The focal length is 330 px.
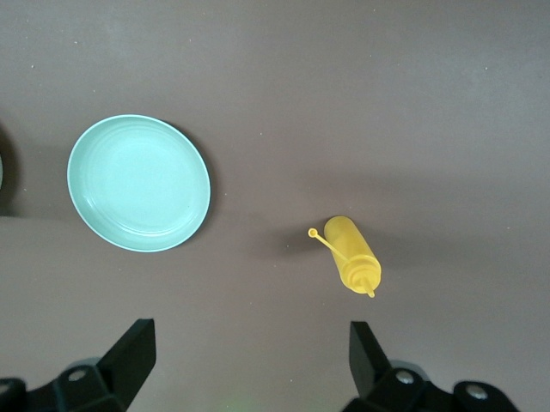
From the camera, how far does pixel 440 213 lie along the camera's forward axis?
50.8cm

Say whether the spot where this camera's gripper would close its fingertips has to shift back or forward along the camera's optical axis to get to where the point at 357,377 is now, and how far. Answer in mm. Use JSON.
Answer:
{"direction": "back", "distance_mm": 28}

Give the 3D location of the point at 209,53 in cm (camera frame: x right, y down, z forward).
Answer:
(-8.9, -20.3, 43.6)

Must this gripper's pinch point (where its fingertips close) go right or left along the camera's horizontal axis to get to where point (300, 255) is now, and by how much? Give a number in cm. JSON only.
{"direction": "right", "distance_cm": 4.8}

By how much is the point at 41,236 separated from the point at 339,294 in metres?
0.483

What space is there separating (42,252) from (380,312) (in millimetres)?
559

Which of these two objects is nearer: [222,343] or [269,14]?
[269,14]

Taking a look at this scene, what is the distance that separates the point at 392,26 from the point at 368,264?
0.309m

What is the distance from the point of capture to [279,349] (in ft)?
1.919

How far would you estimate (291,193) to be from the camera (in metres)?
0.497

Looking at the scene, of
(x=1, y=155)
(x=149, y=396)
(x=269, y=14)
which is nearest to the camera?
(x=269, y=14)

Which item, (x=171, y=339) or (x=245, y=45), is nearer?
(x=245, y=45)

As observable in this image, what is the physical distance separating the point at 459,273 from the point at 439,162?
193 mm

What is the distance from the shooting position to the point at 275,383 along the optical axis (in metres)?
0.608

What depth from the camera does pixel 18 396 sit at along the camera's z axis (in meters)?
0.098

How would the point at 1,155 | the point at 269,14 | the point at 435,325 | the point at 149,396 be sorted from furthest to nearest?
the point at 149,396 → the point at 435,325 → the point at 1,155 → the point at 269,14

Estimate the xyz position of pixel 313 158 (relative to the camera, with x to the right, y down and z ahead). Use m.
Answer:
(0.052, -0.071, 0.481)

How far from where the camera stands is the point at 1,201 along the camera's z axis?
0.495m

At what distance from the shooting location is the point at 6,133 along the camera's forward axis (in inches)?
18.32

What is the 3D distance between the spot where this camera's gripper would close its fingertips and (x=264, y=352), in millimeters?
466

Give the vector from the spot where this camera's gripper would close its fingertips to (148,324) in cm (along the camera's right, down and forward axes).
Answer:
(-4.5, -0.9, -2.0)

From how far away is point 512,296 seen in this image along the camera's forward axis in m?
0.557

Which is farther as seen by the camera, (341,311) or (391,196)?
(341,311)

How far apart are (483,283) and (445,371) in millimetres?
186

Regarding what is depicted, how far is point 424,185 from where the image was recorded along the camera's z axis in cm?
49.5

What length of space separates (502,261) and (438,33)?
1.205 ft

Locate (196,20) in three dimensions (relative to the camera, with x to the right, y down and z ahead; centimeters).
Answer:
(-10.4, -24.1, 42.4)
